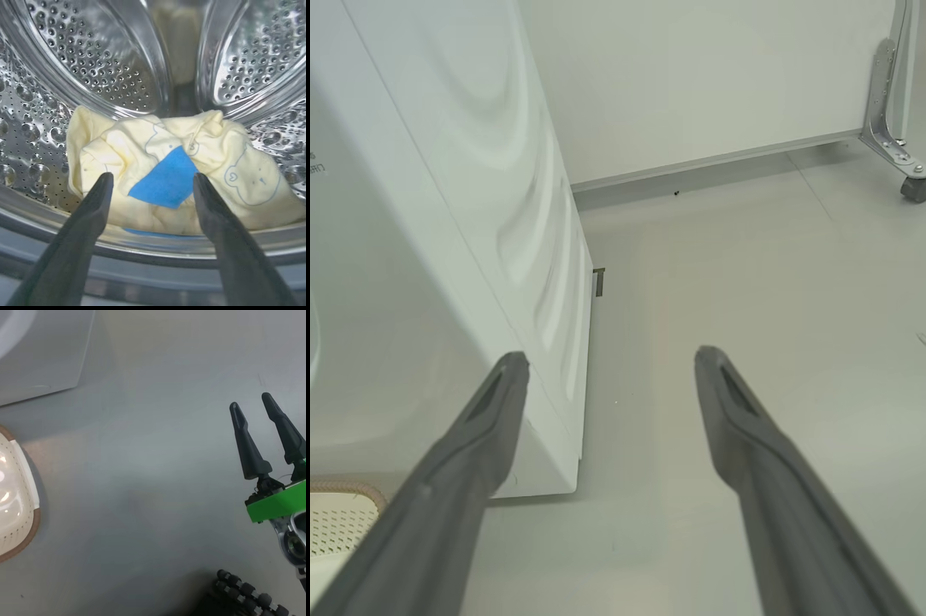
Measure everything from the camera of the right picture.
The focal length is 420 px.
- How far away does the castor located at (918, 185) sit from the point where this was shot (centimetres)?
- about 75.9 centimetres
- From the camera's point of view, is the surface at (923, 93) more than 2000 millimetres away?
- no
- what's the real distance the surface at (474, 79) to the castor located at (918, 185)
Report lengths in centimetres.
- about 78.2 centimetres
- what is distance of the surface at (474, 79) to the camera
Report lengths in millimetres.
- about 342 millimetres
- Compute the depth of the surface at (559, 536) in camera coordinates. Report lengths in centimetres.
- about 47.8 centimetres
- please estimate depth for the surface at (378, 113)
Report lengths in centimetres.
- about 21.6 centimetres
